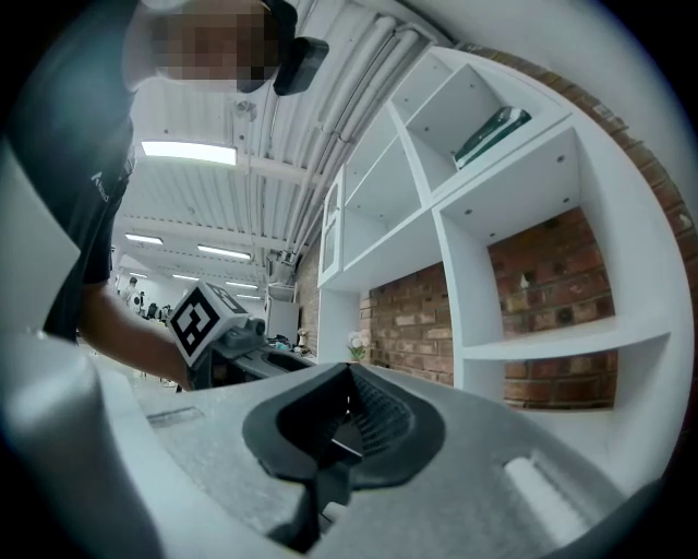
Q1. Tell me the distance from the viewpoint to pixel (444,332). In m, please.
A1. It's roughly 0.533m from the lens.

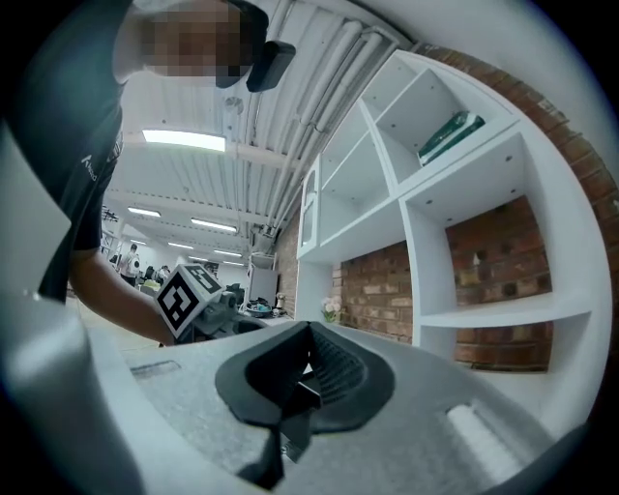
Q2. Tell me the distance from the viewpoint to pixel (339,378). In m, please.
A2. It's roughly 0.070m from the lens.

